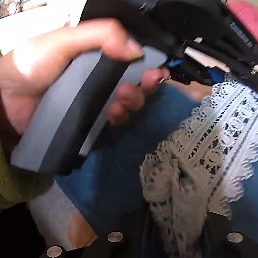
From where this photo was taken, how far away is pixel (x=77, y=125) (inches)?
4.1 in
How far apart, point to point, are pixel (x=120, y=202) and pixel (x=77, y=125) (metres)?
0.062 m
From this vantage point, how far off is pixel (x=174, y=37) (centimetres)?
11.0 cm
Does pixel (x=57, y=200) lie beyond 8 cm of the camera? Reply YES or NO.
YES
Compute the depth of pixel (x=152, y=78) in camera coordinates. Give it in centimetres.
12.3 cm
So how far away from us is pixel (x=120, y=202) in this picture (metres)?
0.132 m
